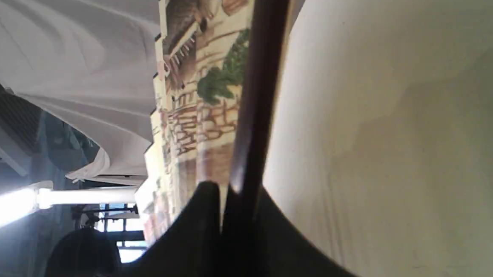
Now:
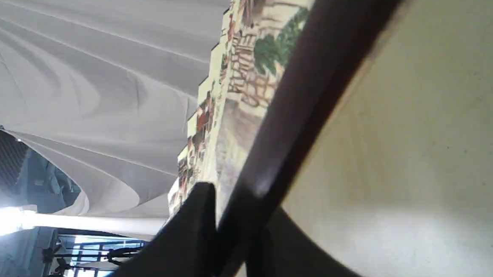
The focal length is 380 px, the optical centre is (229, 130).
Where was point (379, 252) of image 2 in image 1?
out of view
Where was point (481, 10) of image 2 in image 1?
out of view
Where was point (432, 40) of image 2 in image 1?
out of view
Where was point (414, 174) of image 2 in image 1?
out of view
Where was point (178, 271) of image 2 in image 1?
on the gripper
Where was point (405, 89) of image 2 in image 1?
out of view
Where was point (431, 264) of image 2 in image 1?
out of view
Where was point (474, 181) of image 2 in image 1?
out of view
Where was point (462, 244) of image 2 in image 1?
out of view
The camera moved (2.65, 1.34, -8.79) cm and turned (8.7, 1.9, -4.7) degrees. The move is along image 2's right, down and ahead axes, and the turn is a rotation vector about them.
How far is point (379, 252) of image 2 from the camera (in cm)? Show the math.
Same point in image 1: out of view, so can't triangulate
Estimated depth ≈ 19.9 cm
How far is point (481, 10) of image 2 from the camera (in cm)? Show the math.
Same point in image 1: out of view, so can't triangulate
Estimated depth ≈ 15.9 cm
